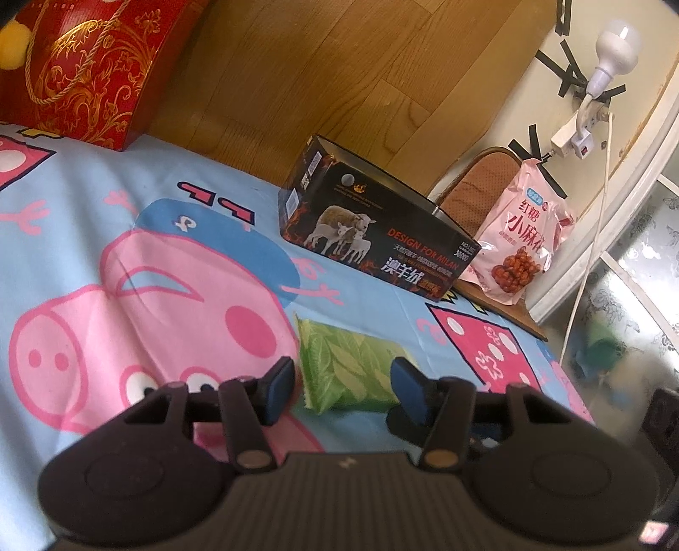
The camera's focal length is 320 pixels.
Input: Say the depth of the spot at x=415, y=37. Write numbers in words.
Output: twenty-nine centimetres
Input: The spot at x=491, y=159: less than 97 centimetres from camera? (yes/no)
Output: yes
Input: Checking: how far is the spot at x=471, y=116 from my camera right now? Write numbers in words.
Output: thirty-eight centimetres
